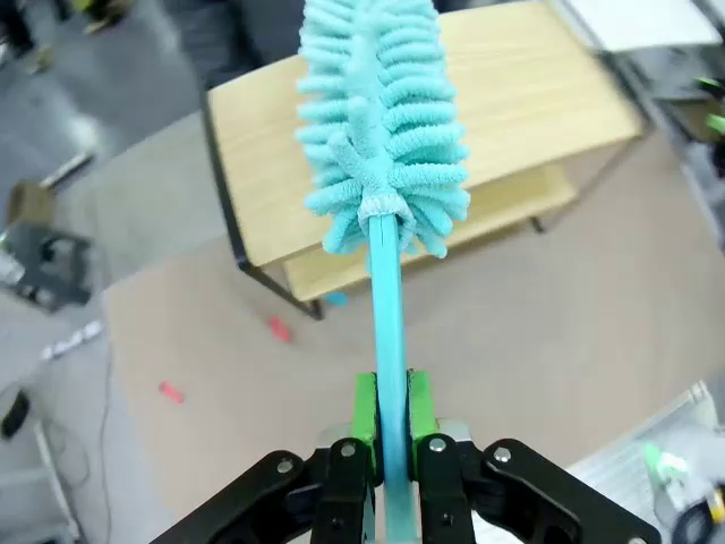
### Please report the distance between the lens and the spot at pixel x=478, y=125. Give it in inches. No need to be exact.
The spot at pixel x=478, y=125 sits about 13 in away.

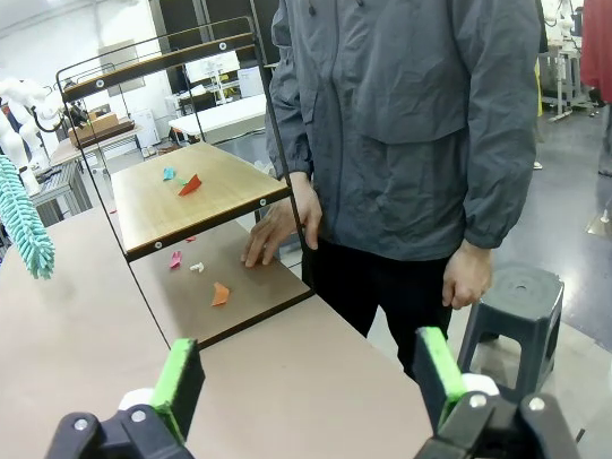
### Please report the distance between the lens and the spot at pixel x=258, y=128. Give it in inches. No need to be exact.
The spot at pixel x=258, y=128 sits about 76 in away.

